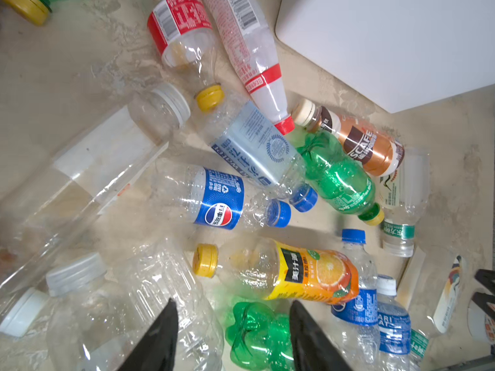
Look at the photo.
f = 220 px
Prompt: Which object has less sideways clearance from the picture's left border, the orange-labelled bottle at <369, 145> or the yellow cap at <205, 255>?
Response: the yellow cap

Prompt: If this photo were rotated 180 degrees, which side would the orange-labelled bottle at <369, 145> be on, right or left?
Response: left

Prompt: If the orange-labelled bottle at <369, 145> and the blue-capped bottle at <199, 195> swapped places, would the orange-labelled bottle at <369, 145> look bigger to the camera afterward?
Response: yes

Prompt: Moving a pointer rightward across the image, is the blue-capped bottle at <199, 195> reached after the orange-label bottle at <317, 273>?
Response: no

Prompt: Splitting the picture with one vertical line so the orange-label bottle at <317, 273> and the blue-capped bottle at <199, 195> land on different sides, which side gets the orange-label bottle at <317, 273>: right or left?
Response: right

